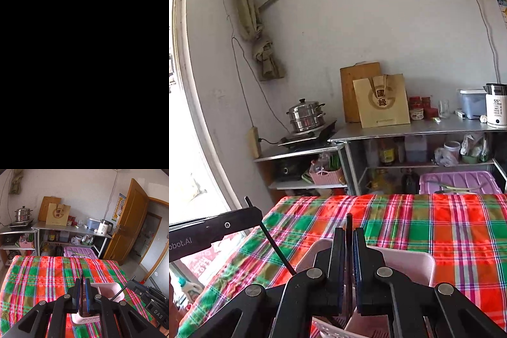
Q1. Is the spot at pixel (491, 195) less than 0.7 m from the camera? Answer yes or no.
A1. yes

Q2. depth of the spot at pixel (424, 50)
A2. 1.098 m

Q3. Which is farther from the spot the photo was taken from, the spot at pixel (287, 57) or the spot at pixel (275, 212)?
A3. the spot at pixel (287, 57)

Q4. What's the range from the camera to the spot at pixel (360, 100)?
A4. 1.154 m

Q5. How far off is the spot at pixel (310, 121) from whoever took this picture?
A5. 1.312 m

Q6. Please tell me the depth of the spot at pixel (190, 230) as seen from the camera.
A6. 0.092 m

Q7. How far is it from the spot at pixel (491, 195) over to the spot at pixel (287, 57)?
A7. 1.687 m

